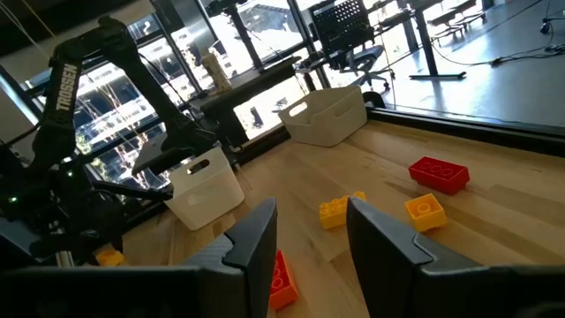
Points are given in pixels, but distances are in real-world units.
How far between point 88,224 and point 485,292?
62.6cm

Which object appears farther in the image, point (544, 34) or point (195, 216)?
point (544, 34)

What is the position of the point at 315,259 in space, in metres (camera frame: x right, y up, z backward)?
(0.033, -0.119, -0.344)

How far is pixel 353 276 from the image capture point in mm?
298

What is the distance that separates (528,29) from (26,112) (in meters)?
5.128

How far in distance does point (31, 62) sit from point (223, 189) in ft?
10.753

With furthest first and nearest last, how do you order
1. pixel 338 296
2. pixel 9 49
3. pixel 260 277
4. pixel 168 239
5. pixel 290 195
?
1. pixel 9 49
2. pixel 168 239
3. pixel 290 195
4. pixel 338 296
5. pixel 260 277

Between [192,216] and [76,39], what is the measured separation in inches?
16.13

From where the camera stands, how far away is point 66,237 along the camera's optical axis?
48.2cm

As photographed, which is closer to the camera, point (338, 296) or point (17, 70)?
point (338, 296)

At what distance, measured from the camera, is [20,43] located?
2.601m

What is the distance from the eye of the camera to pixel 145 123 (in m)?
3.185

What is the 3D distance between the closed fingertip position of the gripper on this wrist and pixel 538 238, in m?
0.255

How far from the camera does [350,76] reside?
3.198 meters

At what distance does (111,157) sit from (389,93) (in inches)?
128.50

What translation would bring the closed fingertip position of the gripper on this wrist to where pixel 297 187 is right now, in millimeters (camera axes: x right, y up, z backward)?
(7, -31, -412)

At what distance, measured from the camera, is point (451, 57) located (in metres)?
3.265

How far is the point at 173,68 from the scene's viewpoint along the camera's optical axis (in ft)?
10.133

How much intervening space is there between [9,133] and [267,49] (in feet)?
8.561

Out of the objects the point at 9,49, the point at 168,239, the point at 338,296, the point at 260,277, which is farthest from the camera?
the point at 9,49

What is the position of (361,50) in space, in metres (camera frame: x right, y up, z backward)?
(0.768, 1.147, -2.997)

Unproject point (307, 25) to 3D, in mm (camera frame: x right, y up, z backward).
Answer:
(204, 1423, -3009)

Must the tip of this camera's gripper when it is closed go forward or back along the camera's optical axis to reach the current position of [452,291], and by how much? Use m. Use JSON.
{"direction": "back", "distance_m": 0.060}

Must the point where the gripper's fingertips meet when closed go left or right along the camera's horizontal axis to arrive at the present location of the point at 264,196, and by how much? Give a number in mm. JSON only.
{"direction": "left", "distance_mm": 56}

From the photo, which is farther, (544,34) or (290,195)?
(544,34)

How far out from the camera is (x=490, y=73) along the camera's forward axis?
2559 millimetres

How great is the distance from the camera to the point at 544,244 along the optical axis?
0.242 metres
